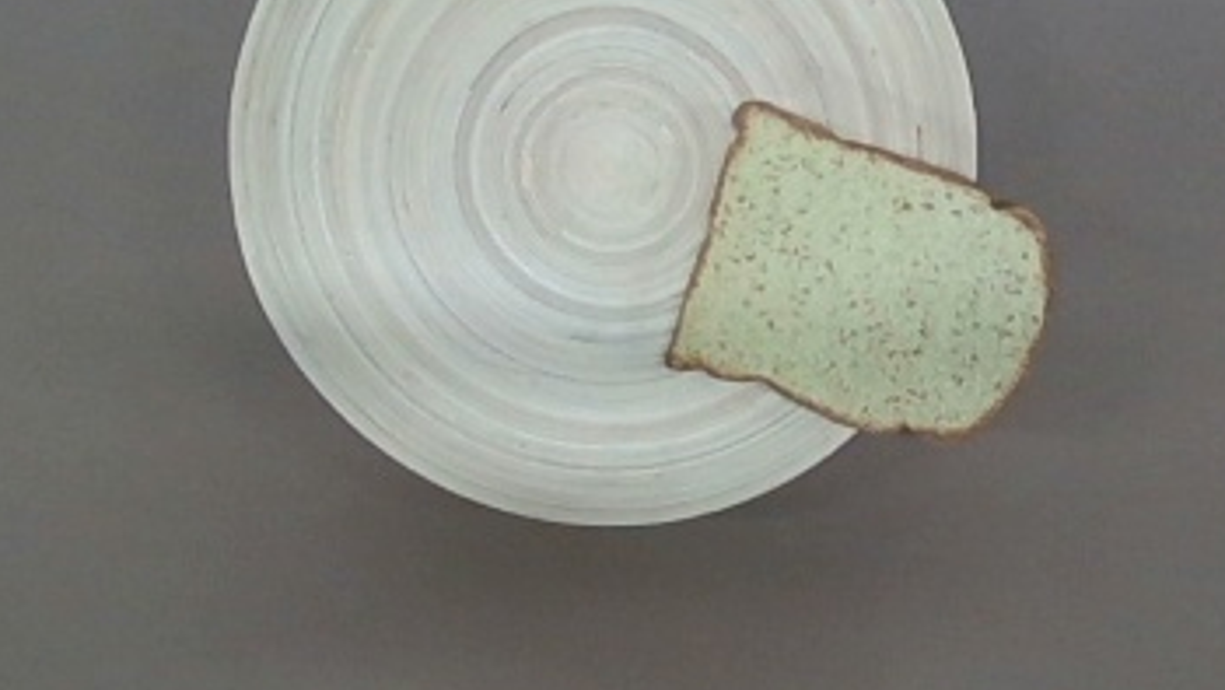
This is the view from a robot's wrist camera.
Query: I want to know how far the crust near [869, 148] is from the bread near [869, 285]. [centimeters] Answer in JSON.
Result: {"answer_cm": 5.5}
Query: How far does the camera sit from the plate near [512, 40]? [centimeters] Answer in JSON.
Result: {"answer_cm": 56.4}
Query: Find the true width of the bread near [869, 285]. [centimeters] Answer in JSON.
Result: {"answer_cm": 14.1}
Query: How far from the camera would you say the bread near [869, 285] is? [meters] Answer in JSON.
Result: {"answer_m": 0.551}
